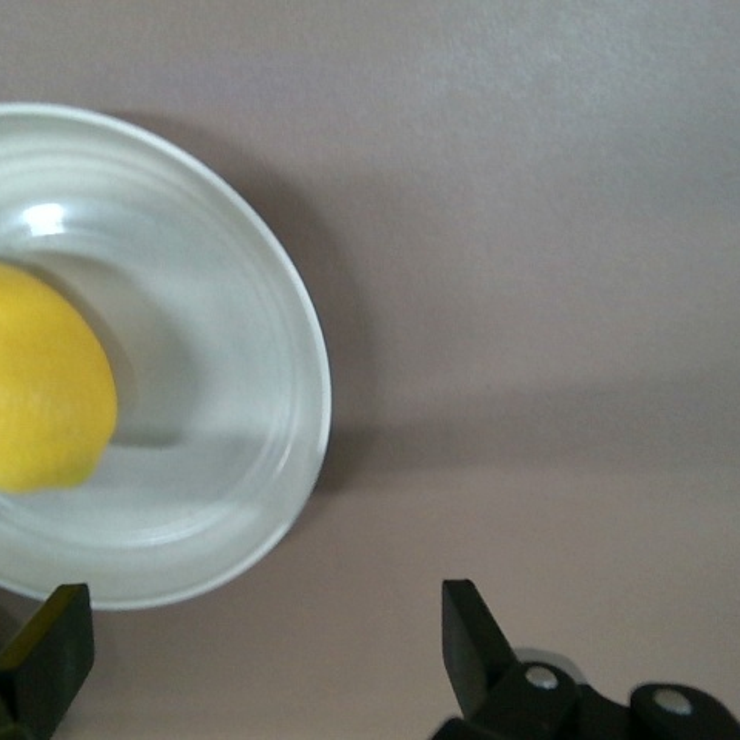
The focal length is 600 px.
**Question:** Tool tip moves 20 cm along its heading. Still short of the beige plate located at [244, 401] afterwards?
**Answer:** No.

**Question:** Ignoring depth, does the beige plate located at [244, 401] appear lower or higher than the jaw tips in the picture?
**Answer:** Higher.

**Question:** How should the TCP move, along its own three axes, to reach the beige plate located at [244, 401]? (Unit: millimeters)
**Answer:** 13 to the left / 39 up / 78 forward

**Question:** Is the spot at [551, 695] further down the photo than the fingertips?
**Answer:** Yes.

